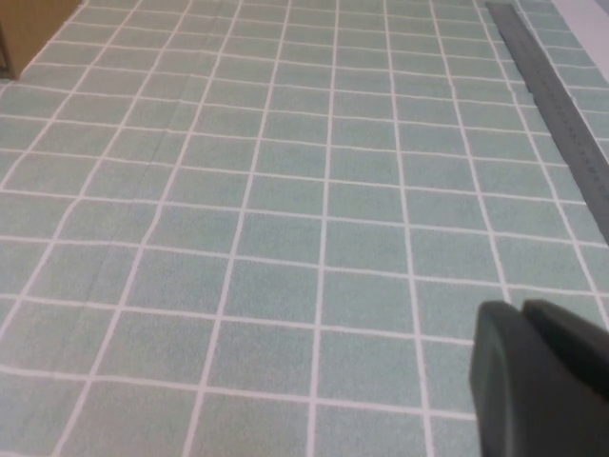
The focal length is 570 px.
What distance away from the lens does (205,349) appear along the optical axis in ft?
0.883

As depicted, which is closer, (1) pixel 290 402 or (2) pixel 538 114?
(1) pixel 290 402

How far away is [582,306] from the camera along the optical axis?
1.009ft

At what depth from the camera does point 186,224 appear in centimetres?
33.4

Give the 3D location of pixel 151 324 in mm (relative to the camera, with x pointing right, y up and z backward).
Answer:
(-70, -43, -279)

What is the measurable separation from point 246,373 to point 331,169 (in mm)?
169

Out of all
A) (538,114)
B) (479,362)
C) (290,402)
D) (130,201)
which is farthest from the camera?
(538,114)

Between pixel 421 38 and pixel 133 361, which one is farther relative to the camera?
pixel 421 38

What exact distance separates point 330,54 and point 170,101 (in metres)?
0.160

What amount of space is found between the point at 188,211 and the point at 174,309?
0.250ft

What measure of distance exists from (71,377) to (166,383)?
41mm

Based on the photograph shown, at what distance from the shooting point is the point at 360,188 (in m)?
0.371

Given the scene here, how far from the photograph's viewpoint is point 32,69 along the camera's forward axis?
0.462 meters

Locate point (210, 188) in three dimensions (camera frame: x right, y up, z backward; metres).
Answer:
(-0.054, 0.029, -0.360)

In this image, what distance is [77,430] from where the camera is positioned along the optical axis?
0.236 meters

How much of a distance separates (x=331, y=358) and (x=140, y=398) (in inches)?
3.43

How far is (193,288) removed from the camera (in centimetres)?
29.7

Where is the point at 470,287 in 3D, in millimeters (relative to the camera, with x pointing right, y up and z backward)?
(94, -28, -312)

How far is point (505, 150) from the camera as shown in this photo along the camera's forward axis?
416 millimetres

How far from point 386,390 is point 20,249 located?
205 mm

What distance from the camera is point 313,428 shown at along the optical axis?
24.3 centimetres

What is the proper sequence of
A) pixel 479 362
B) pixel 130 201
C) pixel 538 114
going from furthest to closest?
pixel 538 114, pixel 130 201, pixel 479 362

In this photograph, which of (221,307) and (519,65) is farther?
(519,65)
